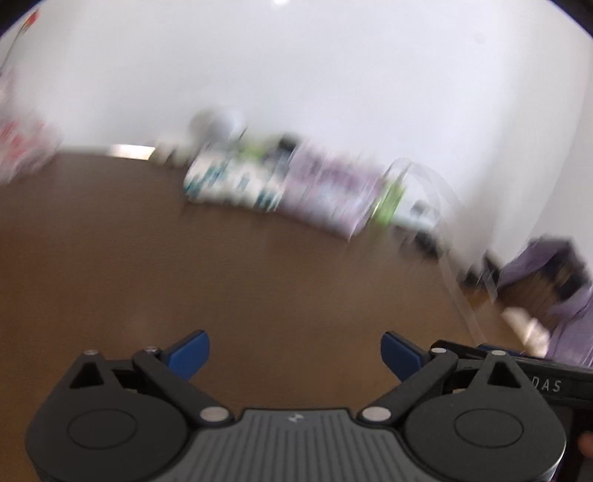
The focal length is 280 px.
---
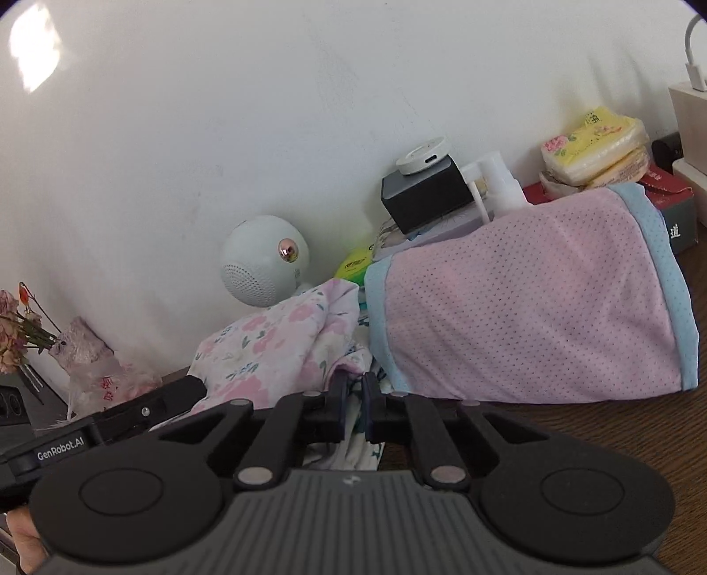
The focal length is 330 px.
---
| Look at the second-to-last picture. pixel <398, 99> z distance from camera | 0.557 m |
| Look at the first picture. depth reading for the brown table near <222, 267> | 0.298 m |
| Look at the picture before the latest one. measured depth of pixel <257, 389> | 0.194 m |
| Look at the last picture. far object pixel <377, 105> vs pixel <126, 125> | pixel <126, 125> |
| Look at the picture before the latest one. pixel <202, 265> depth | 0.291 m |
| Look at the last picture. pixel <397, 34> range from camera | 0.185 m |
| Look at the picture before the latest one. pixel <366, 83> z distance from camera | 0.525 m |
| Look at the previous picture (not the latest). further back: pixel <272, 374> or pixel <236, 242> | pixel <236, 242> |
